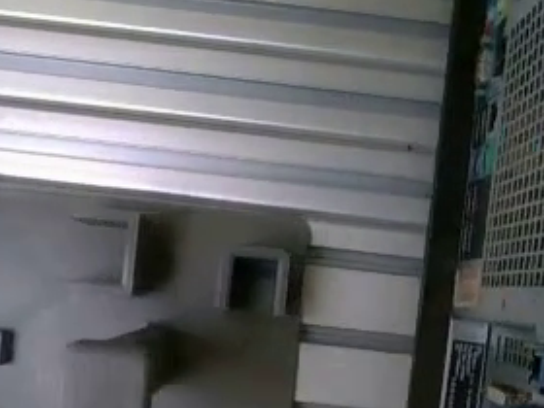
| depth at point <67, 294> | 376 mm |
| point <465, 96> depth value | 378 mm |
| point <422, 146> to point <438, 61> dist | 43 mm |
| Euclidean point <67, 294>–point <457, 236> | 193 mm |
| measured depth of point <438, 61> | 399 mm |
| distance between point <465, 96> and point <146, 96> | 156 mm |
| depth reading for point <422, 146> | 394 mm |
| point <146, 96> range from camera | 395 mm |
